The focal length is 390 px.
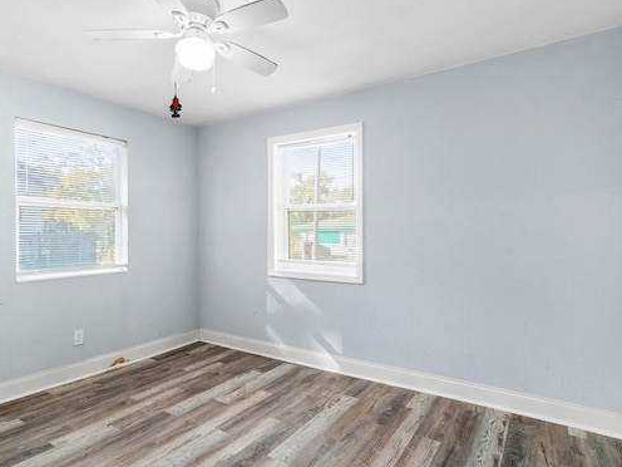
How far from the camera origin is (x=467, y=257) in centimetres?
293

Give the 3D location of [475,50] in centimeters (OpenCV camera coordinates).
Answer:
(110, -123, 274)

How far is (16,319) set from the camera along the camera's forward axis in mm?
2783

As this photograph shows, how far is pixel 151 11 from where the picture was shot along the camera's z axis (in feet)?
6.84

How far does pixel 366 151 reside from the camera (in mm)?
3353

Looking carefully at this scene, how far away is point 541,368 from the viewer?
8.76 feet

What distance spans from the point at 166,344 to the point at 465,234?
10.0 feet

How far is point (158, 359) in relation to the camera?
145 inches

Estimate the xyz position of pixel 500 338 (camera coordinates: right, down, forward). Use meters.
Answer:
(1.32, 0.73, 2.80)

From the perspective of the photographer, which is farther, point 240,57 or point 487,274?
point 487,274

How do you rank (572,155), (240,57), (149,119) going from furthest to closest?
(149,119), (572,155), (240,57)

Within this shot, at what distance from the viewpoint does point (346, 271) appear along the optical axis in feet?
11.7

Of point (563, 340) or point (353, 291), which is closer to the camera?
point (563, 340)

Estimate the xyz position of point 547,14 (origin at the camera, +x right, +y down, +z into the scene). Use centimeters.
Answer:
(132, -123, 232)

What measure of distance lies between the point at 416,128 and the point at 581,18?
3.69 ft

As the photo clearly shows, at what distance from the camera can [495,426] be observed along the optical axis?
2548 mm

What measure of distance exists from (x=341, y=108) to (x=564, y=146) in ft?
5.57

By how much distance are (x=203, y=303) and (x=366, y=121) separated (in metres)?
2.62

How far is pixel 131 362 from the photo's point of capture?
3560 millimetres

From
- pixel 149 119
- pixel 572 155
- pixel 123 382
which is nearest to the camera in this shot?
pixel 572 155

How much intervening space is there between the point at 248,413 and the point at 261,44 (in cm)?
247

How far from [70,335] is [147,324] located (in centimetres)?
76

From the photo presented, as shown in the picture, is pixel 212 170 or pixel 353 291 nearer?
pixel 353 291
